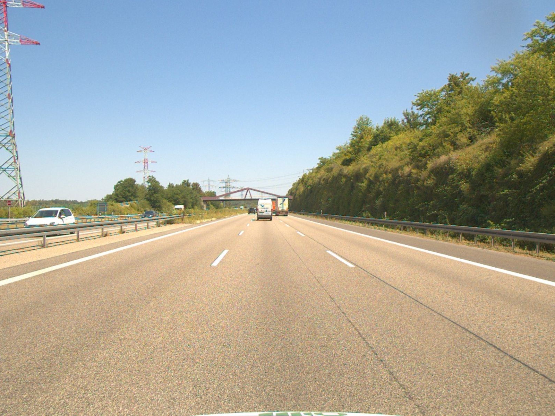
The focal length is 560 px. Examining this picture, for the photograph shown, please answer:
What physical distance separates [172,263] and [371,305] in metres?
7.79

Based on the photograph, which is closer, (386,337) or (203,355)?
(203,355)

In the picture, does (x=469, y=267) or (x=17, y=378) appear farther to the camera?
(x=469, y=267)

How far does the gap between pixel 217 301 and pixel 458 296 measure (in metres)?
4.33

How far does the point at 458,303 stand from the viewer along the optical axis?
9.38m

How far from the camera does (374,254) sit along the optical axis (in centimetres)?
1943

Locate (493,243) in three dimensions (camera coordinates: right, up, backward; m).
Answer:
(9.53, -1.50, -24.80)

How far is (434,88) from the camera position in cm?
5198

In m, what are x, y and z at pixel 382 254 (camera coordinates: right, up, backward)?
(3.63, -1.54, -19.36)

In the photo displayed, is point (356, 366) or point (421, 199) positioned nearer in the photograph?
point (356, 366)

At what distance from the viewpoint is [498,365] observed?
5.55 meters

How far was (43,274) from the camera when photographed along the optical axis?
12.6 meters

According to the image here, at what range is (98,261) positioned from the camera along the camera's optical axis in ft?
52.3

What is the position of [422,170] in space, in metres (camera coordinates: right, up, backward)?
(12.13, 3.00, -46.89)

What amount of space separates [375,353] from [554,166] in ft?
67.0

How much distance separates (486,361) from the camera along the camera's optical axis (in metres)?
5.74

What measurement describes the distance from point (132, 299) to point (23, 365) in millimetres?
4080

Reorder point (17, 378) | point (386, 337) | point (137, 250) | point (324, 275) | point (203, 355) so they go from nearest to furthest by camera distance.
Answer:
point (17, 378)
point (203, 355)
point (386, 337)
point (324, 275)
point (137, 250)

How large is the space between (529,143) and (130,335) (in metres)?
26.7

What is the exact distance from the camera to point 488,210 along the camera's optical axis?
31683 mm

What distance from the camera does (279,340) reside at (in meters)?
6.62

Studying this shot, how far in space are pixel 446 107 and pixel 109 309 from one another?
156 ft

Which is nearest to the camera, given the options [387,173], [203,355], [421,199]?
[203,355]
